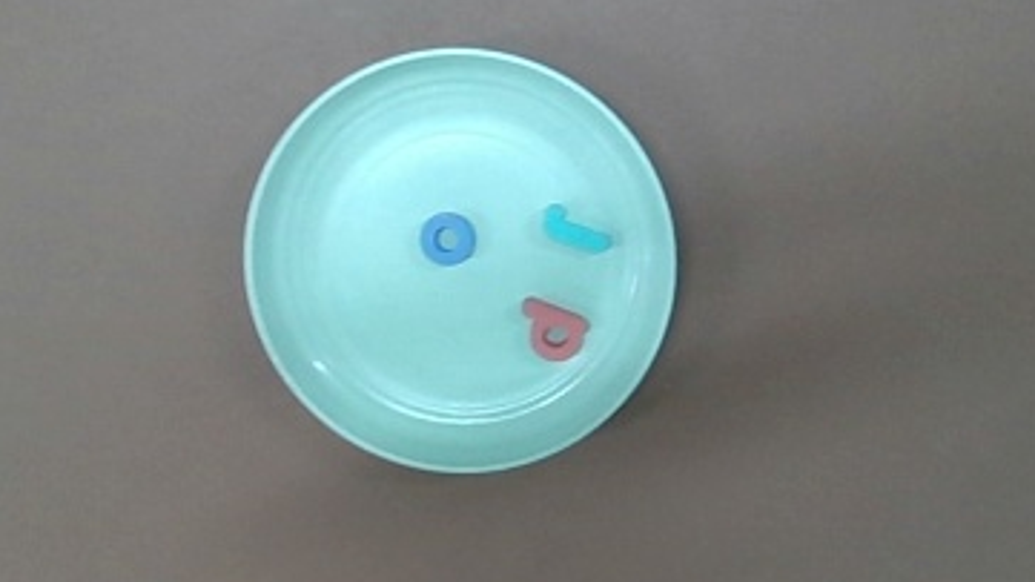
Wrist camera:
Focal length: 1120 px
[INFO] the green plate distance from lens: 52.2 cm
[INFO] the green plate - width: 19.6 cm
